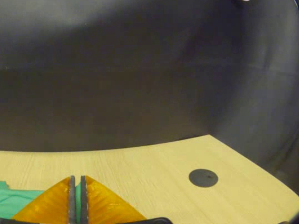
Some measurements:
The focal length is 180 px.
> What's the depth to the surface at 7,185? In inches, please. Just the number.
7.0
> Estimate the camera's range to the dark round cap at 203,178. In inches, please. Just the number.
11.3
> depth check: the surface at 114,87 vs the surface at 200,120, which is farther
surface at 200,120
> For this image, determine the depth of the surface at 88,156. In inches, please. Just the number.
12.0
